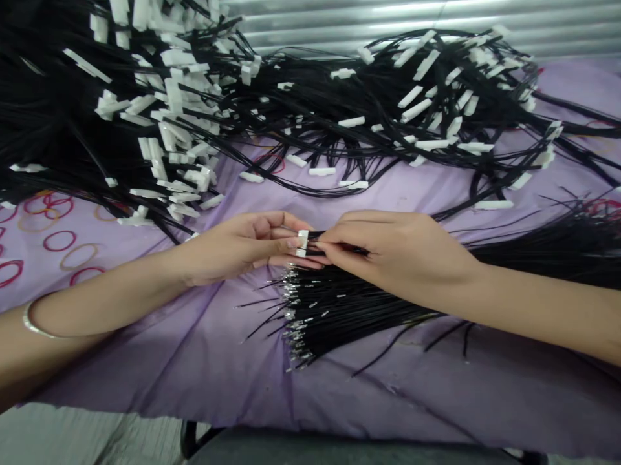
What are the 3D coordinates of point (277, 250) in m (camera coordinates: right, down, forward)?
(-0.028, 0.021, 0.168)

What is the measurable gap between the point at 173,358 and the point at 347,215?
208 mm

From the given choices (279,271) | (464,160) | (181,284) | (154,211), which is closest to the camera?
(181,284)

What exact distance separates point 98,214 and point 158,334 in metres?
0.205

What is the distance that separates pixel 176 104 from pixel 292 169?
141mm

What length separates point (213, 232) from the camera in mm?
154

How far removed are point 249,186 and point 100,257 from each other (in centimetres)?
19.1

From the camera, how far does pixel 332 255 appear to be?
16.6 centimetres

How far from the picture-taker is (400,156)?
27.0 cm

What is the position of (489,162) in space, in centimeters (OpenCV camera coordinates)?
(21.0, -11.1, 26.9)

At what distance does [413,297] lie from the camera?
0.136 meters

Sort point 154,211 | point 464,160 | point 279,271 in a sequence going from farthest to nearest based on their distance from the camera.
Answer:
1. point 464,160
2. point 154,211
3. point 279,271

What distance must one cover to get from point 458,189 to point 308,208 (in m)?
0.173

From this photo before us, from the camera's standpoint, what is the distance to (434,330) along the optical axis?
0.575 ft

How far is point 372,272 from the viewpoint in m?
0.147

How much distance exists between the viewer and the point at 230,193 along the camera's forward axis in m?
0.233

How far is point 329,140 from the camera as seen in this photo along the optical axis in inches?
11.34

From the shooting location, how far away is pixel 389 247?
122mm

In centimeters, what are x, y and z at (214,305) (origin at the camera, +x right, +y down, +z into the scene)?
(-8.9, 8.9, 17.9)

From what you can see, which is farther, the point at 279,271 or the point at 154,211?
the point at 154,211

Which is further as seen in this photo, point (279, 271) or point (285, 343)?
point (279, 271)

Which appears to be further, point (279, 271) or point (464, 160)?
point (464, 160)

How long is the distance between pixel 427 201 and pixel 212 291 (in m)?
0.257
